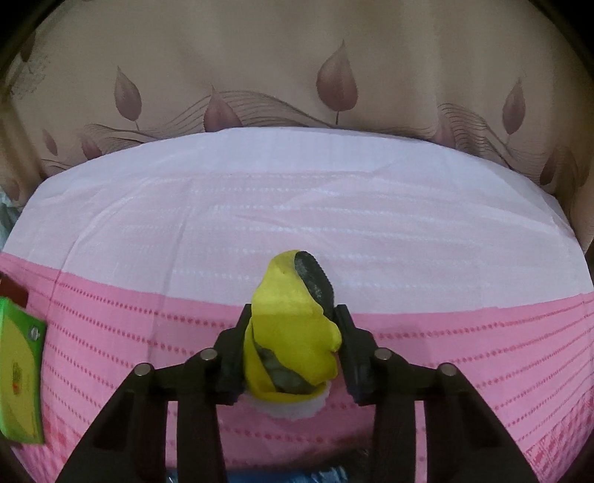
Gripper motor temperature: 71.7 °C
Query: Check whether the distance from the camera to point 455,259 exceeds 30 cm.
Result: No
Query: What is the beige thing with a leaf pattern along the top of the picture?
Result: Patterned fabric, possibly a curtain
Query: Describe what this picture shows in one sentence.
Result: A black two-fingered gripper holds a crumpled yellow and dark item above a pink and white patterned cloth, with leaf-patterned fabric behind it.
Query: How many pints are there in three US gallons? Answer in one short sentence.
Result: There are 24 pints in three US gallons.
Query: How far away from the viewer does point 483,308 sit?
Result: 13.0 cm
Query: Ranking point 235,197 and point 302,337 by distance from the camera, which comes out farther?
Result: Point 235,197
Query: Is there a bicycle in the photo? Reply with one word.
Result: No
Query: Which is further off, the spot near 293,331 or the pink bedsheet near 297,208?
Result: The pink bedsheet
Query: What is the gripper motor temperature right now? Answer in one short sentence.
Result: The gripper motor temperature is 71.7 °C.
